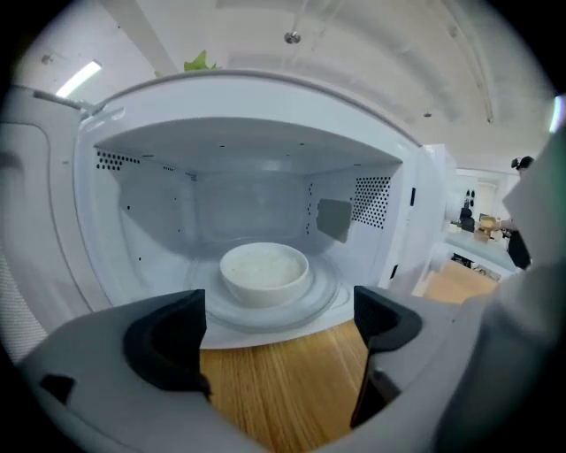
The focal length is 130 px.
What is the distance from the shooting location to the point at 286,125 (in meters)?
0.075

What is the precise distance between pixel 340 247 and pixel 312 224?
115mm

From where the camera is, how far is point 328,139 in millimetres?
93

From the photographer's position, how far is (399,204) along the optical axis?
0.125 m

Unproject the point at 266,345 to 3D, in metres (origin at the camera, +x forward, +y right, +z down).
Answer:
(0.141, -0.023, 0.156)

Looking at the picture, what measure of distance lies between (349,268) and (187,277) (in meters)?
0.271

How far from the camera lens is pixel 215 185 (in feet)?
0.972

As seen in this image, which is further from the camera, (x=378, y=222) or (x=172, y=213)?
(x=172, y=213)

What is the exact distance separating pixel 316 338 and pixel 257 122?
24.6cm

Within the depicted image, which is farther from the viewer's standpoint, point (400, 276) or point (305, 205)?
point (305, 205)

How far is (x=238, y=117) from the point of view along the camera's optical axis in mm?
64

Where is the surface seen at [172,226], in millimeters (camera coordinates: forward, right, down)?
(202, -205, 0)

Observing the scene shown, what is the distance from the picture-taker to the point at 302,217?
382 millimetres

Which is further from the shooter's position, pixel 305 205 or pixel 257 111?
pixel 305 205

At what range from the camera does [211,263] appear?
239 millimetres

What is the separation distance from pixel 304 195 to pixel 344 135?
282 mm

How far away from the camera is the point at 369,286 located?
6.51 inches
